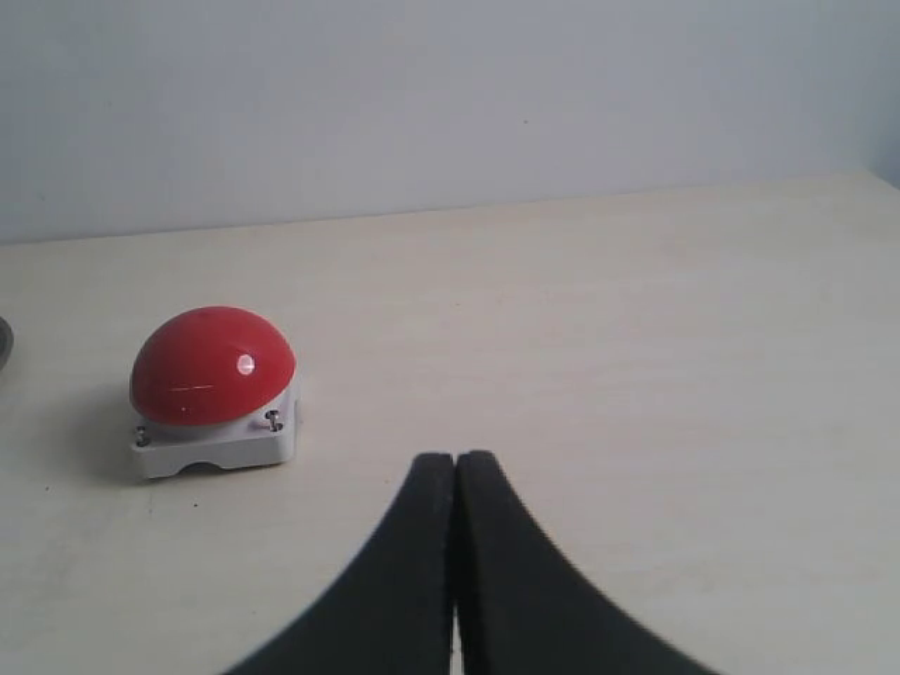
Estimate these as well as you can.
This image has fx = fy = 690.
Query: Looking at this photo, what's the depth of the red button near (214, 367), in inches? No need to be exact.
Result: 14 inches
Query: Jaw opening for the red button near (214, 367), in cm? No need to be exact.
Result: 9 centimeters
